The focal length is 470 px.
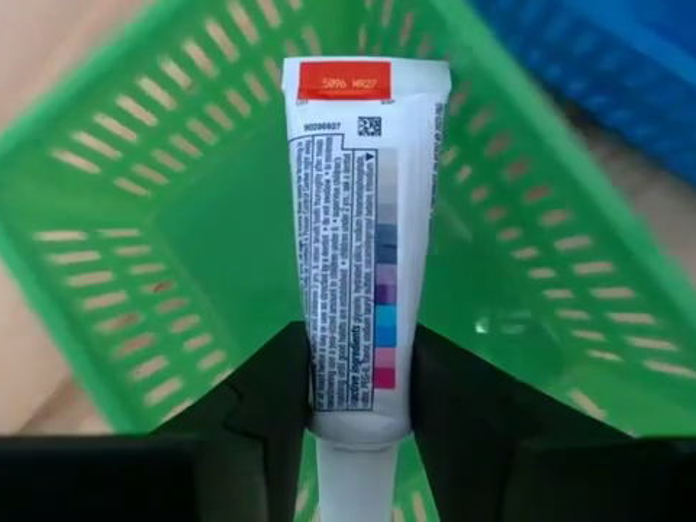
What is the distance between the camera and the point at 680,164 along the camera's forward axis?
14.0 cm

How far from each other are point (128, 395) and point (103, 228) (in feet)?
0.18

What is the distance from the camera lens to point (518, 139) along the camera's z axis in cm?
10.9

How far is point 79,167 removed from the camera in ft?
0.39

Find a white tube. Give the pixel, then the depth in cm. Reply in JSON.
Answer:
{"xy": [351, 261], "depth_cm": 8.9}

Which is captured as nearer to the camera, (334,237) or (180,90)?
(334,237)

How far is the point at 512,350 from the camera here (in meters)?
0.15

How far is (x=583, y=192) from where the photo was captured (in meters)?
0.10

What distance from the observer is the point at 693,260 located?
0.15 metres

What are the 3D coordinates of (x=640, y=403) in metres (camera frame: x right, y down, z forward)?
(0.075, 0.037, 0.125)

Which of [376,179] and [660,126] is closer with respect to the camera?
[376,179]

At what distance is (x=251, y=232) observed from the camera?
154 mm

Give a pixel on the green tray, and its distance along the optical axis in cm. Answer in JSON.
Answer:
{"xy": [122, 276], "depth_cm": 13.3}

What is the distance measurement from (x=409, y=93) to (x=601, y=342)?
0.293 ft

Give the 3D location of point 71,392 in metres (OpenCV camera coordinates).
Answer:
(-0.101, 0.048, 0.162)

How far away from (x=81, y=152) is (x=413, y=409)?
103 millimetres

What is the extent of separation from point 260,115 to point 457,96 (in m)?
0.06

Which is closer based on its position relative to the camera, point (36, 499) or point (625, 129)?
point (36, 499)

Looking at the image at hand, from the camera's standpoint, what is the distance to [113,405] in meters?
0.10
